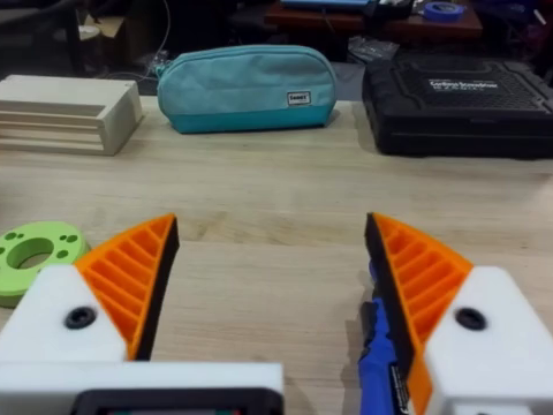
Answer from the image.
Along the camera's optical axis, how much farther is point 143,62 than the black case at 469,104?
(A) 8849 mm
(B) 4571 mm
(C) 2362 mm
C
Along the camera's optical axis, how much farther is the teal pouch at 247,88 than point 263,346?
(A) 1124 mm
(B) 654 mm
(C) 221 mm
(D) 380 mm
C
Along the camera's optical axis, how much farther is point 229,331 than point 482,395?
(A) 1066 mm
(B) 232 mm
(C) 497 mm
B
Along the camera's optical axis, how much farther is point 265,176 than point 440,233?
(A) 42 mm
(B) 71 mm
B
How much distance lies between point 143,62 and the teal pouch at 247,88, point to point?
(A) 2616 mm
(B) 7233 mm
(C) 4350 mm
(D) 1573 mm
A
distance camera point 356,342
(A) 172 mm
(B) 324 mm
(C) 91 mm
B
